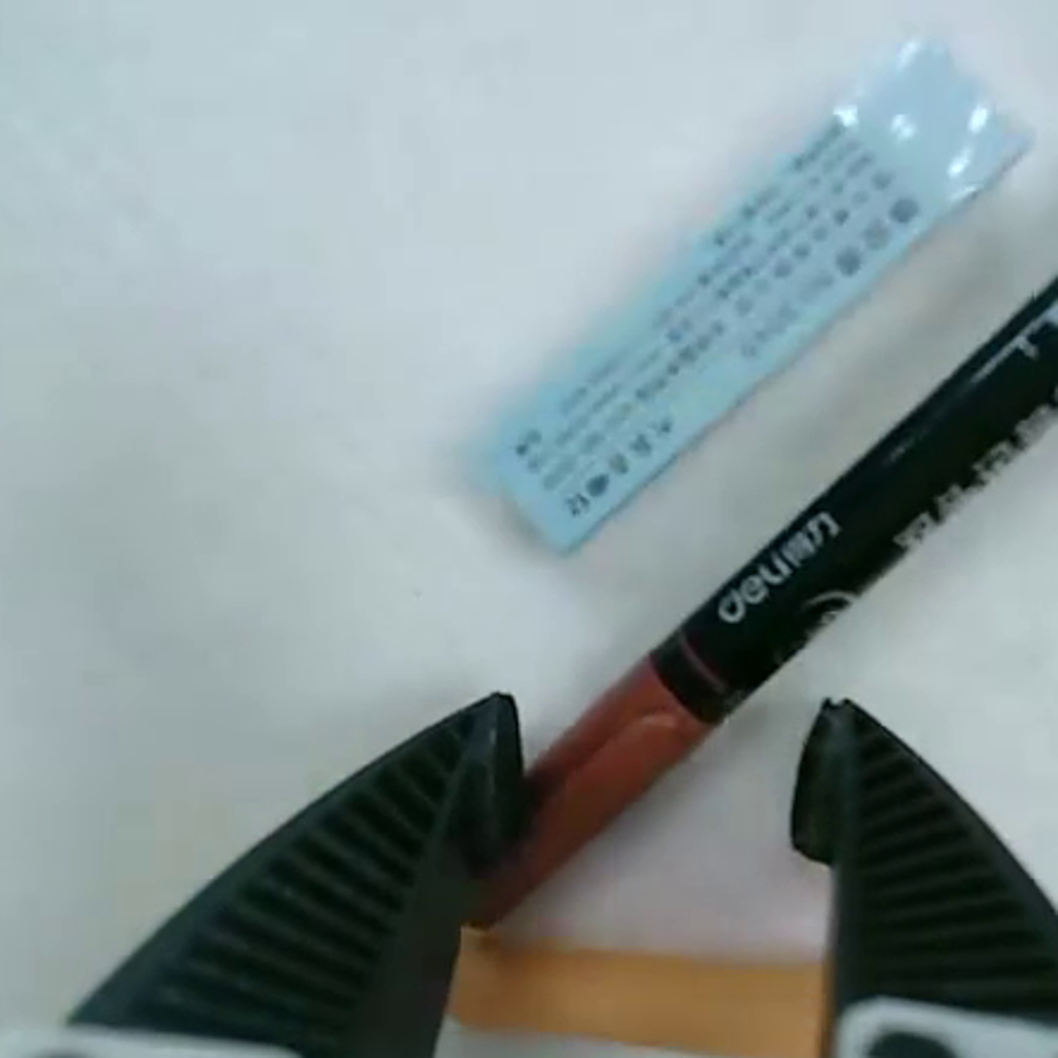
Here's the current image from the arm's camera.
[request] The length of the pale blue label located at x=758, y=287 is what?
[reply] ~70 mm
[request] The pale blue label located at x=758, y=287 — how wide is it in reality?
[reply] ~17 mm
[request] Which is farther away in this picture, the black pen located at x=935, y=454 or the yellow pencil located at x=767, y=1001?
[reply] The yellow pencil
